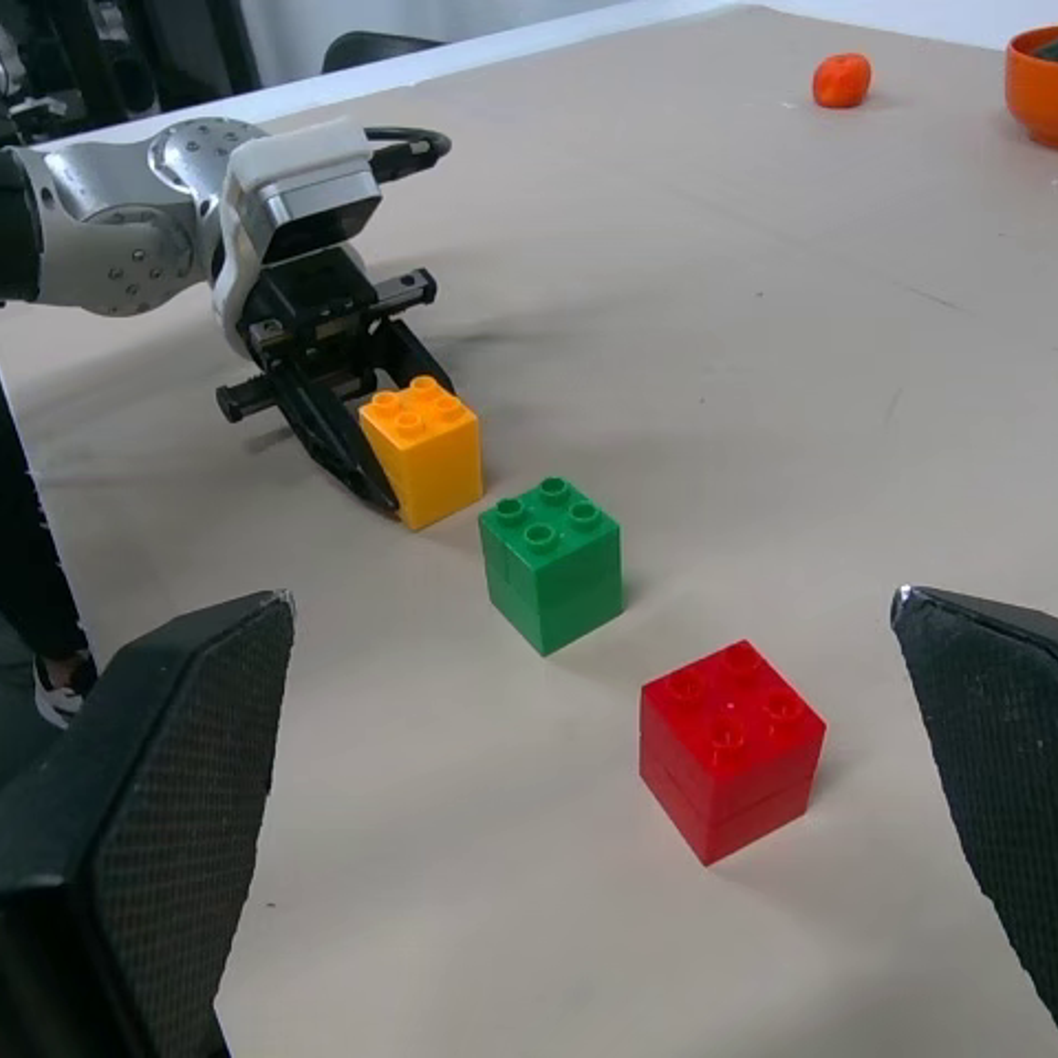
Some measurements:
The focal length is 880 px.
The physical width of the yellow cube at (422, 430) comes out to 3.5 centimeters.
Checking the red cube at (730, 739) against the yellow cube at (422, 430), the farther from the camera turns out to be the yellow cube.
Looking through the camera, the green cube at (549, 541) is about 24.1 centimeters away.
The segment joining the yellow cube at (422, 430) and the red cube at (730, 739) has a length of 14.9 centimeters.
